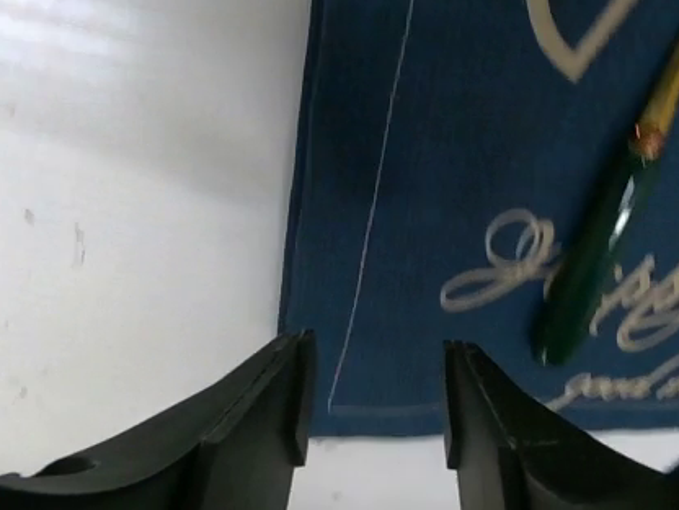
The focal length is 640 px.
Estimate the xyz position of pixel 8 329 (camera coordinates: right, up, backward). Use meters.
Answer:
(-0.094, -0.021, -0.191)

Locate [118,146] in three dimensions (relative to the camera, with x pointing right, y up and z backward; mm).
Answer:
(-50, 25, -153)

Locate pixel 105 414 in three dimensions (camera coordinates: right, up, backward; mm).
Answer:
(-78, -54, -221)

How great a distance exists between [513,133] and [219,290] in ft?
0.30

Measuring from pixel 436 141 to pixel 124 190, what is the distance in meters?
0.08

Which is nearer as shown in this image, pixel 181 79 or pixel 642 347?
pixel 181 79

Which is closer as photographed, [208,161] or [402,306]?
[208,161]

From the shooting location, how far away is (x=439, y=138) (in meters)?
0.15

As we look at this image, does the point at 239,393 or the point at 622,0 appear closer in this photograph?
the point at 239,393

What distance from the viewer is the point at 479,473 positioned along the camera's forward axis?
9.2 cm

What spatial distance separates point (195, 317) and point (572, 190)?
0.369 feet

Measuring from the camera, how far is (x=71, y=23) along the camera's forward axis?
134 mm

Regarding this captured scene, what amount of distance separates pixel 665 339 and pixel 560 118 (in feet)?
0.34

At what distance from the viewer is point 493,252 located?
0.18 metres

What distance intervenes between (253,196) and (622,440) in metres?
0.19

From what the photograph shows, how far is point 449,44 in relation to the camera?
0.14 meters

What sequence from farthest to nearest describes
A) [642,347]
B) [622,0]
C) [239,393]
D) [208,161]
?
[642,347], [208,161], [622,0], [239,393]

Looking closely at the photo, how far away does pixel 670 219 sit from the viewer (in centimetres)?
17.4

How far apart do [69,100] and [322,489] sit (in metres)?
0.18

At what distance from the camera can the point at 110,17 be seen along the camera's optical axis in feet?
0.44

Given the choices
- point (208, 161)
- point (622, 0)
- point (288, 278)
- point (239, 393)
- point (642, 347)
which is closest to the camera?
point (239, 393)

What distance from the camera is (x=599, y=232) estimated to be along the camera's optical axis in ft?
0.56

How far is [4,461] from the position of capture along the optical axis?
0.24m
